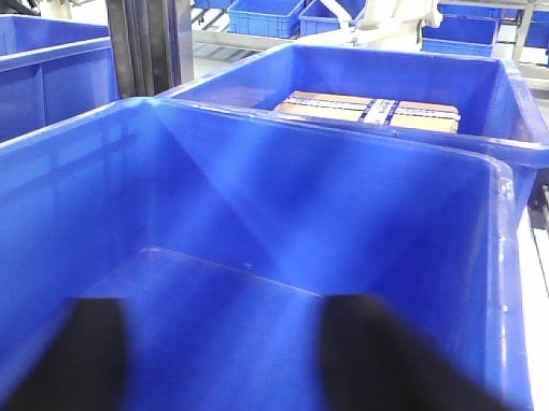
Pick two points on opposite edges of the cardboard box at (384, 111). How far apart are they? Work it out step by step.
Physical span: about 25.5 cm
Endpoints: (284, 100), (459, 120)
Span in the image = sqrt((459 - 284)^2 + (120 - 100)^2) = 176 px
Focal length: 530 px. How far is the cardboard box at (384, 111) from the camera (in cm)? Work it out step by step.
Depth = focal length * physical span / span in the image = 530 * 25.5 / 176 = 76.8 cm
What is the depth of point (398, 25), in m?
1.946
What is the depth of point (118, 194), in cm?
47.4
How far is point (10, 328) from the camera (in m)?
0.388
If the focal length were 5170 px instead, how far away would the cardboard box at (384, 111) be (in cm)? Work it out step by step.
Depth = focal length * physical span / span in the image = 5170 * 25.5 / 176 = 749.1 cm
